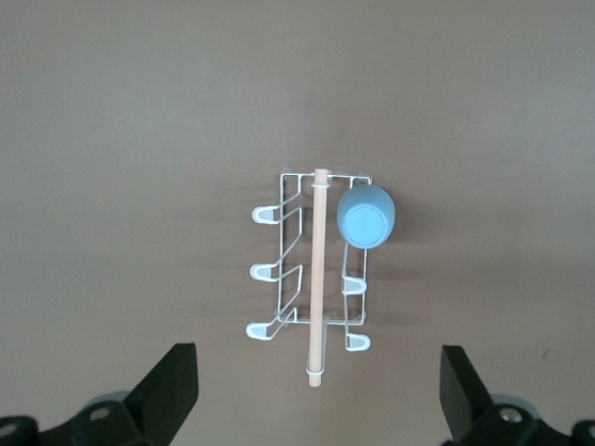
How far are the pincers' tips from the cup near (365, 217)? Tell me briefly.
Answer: 30.8 cm from the fingertips.
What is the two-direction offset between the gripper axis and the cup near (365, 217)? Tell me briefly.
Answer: Move the gripper 3.3 cm right and 3.2 cm up.
